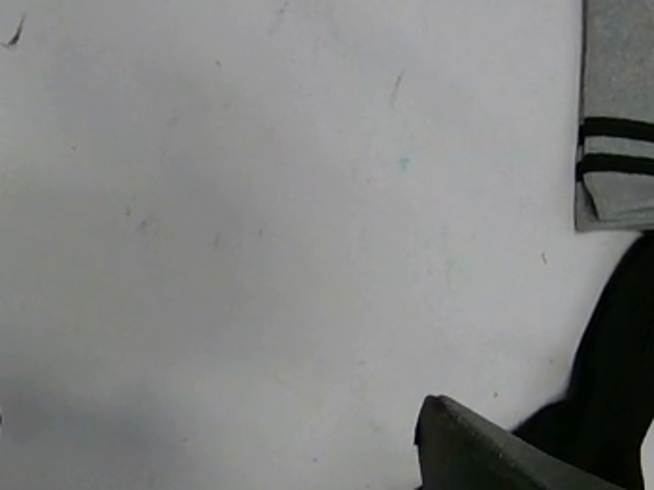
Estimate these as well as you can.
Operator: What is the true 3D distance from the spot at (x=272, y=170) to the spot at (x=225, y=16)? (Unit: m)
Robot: 0.062 m
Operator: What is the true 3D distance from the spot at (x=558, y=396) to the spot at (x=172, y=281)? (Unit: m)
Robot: 0.235 m
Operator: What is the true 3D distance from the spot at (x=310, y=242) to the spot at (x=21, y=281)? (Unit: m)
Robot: 0.121 m
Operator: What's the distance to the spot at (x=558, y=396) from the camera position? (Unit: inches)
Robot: 16.1 in
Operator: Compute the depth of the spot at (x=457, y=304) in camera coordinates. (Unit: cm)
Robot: 36.6 cm
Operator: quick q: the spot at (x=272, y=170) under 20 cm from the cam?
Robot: no
